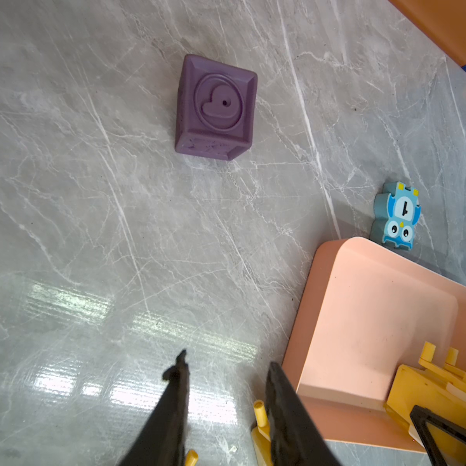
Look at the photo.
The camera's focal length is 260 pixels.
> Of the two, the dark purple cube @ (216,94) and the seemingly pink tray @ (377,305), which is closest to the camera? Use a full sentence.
Of the dark purple cube @ (216,94) and the seemingly pink tray @ (377,305), the camera is closer to the dark purple cube.
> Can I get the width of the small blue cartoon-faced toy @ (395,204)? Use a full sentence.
The estimated width of the small blue cartoon-faced toy @ (395,204) is 5.6 cm.
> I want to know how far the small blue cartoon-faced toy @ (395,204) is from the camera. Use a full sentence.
Seen from the camera, the small blue cartoon-faced toy @ (395,204) lies at a depth of 30.0 cm.
